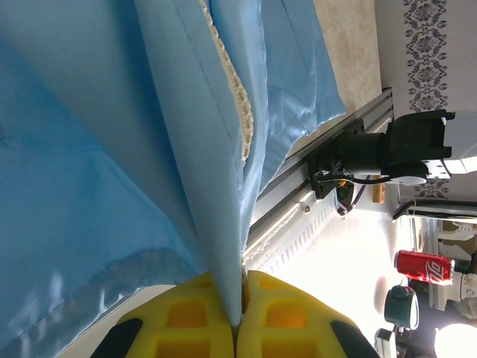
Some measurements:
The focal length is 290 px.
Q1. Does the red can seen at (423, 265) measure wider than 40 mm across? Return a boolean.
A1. true

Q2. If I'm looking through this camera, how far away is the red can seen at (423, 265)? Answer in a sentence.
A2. In this image, the depth of the red can seen at (423, 265) is roughly 69 cm.

